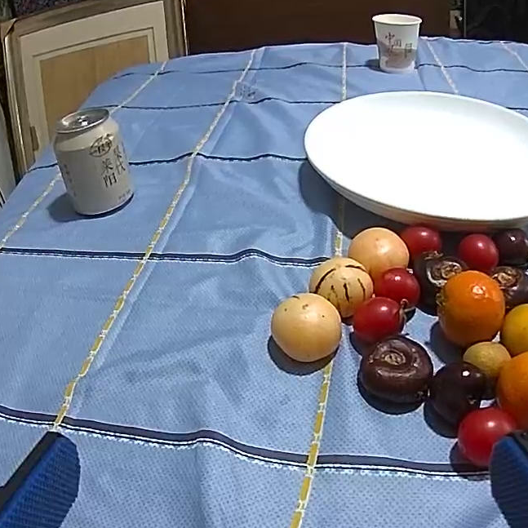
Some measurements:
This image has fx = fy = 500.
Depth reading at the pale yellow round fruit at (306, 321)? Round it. Seen from the camera, the pale yellow round fruit at (306, 321) lies at a depth of 29 centimeters.
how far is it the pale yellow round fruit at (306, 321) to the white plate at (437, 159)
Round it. The vector from the pale yellow round fruit at (306, 321) to the white plate at (437, 159) has a length of 27 centimeters.
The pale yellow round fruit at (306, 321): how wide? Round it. A gripper closing on the pale yellow round fruit at (306, 321) needs an opening of about 4 centimeters.
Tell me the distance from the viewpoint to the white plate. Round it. In camera coordinates, the white plate has a depth of 47 centimeters.
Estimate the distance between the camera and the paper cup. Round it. The paper cup is at a depth of 64 centimeters.
